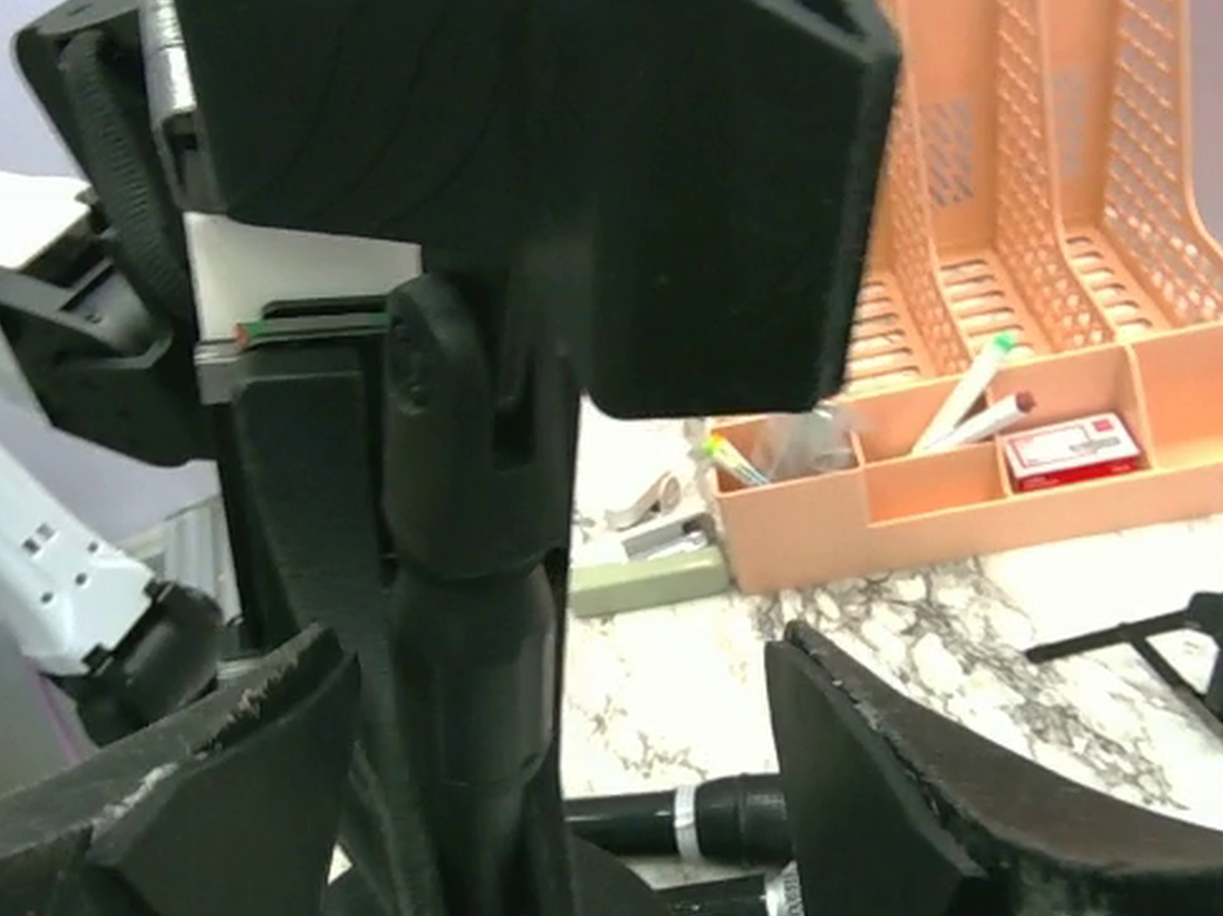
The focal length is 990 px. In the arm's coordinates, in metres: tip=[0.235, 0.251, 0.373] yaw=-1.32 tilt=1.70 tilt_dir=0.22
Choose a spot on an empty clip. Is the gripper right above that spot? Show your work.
Empty clip: at (641, 129)
Spot straight below the gripper: (559, 644)
Error right in the image ≈ 0.029 m
Error up in the image ≈ -0.022 m (as if seen from straight overhead; perspective puts the point's pixel above the landing spot)
Image right, in the arm's axes = (cos(yaw), sin(yaw)) = (cos(-1.32), sin(-1.32)) = (0.248, -0.969)
Image up, in the arm's axes = (-sin(yaw), cos(yaw)) = (0.969, 0.248)
Move = error right * image right + error up * image up = 0.029 * (0.248, -0.969) + (-0.022) * (0.969, 0.248) = (-0.014, -0.034) m
Target = tip + move = (0.235, 0.251) + (-0.014, -0.034) = (0.221, 0.217) m
Distance to move = sqrt((-0.014)^2 + (-0.034)^2) = 0.037 m
Lined up (within 0.02 m)? 0.037 >= 0.02, so no
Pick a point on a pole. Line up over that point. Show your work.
Pole: at (467, 662)
Spot straight below the gripper: (559, 644)
Error right in the image ≈ -0.010 m
Error up in the image ≈ -0.009 m
Image right, in the arm's axes = (cos(yaw), sin(yaw)) = (cos(-1.32), sin(-1.32)) = (0.248, -0.969)
Image up, in the arm's axes = (-sin(yaw), cos(yaw)) = (0.969, 0.248)
Move = error right * image right + error up * image up = -0.010 * (0.248, -0.969) + (-0.009) * (0.969, 0.248) = (-0.011, 0.007) m
Target = tip + move = (0.235, 0.251) + (-0.011, 0.007) = (0.224, 0.258) m
Distance to move = sqrt((-0.011)^2 + 0.007^2) = 0.013 m
Lined up already (within 0.02 m)? 0.013 < 0.02, so yes
